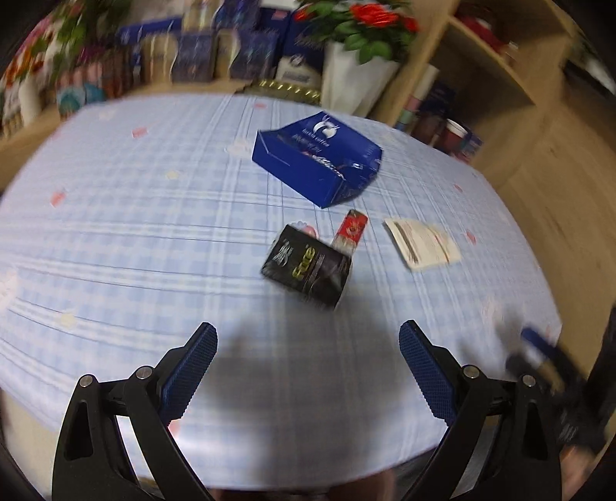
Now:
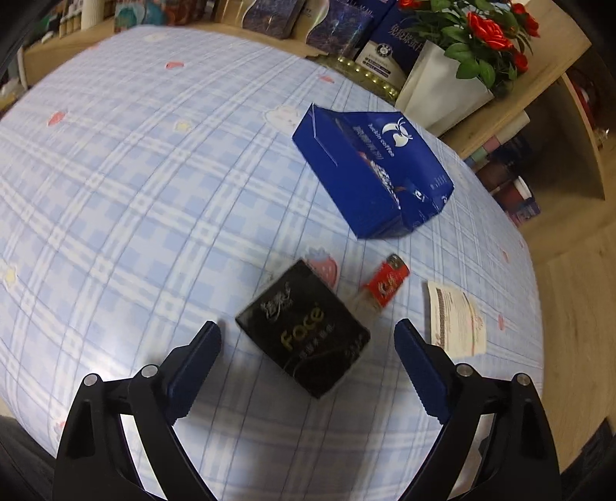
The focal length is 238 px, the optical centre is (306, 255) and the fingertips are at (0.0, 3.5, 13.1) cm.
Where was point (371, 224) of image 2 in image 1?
[326, 195]
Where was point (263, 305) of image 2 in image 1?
[275, 257]
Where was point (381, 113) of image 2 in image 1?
[309, 118]
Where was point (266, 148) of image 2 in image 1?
[238, 172]
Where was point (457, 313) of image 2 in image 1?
[420, 236]
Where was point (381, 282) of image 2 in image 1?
[348, 227]
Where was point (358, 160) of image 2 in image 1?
[303, 157]
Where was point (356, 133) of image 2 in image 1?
[296, 140]
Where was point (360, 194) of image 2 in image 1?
[311, 178]
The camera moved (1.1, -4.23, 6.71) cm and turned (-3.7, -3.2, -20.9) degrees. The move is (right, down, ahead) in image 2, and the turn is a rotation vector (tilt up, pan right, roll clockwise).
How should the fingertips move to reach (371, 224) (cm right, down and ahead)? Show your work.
Match in image 1: (326, 195)
Lens distortion: small
Without the rotation = (326, 195) rotated by (3.7, 3.2, 20.9) degrees = (363, 192)
Shift in y = 192 - 224 = -32 px
Pixels from centre = 192 - 255 = -63 px
Depth = (focal length * move down - pixels from centre * move ahead) / shift = (238 * (-4.23) - (-63) * 6.71) / (-32) = (-1006.74 - (-422.73)) / (-32) = -584.01 / (-32) = 18.3 cm
Right of the camera ≈ 5.2 cm
Down from the camera ≈ -2.5 cm
From the fingertips = (right, down, depth) - fingertips = (5.2, -2.5, 18.3) - (0.0, 3.5, 13.1) = (5.2, -6.0, 5.2) cm
Would the fingertips close on that exact spot? no
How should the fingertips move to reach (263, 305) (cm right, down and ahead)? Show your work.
Match in image 1: (275, 257)
Lens distortion: small
Without the rotation = (275, 257) rotated by (3.7, 3.2, 20.9) degrees = (292, 233)
Shift in y = 233 - 305 = -72 px
Pixels from centre = 233 - 255 = -22 px
Depth = (focal length * move down - pixels from centre * move ahead) / shift = (238 * (-4.23) - (-22) * 6.71) / (-72) = (-1006.74 - (-147.62)) / (-72) = -859.12 / (-72) = 11.9 cm
Right of the camera = (x - centre x) * depth / focal length = (263 - 306) * 11.9 / 238 = -2.1 cm
Down from the camera = (y - centre y) * depth / focal length = (305 - 255) * 11.9 / 238 = 2.5 cm
From the fingertips = (right, down, depth) - fingertips = (-2.1, 2.5, 11.9) - (0.0, 3.5, 13.1) = (-2.1, -1.0, -1.2) cm
Would the fingertips close on that exact spot? maybe
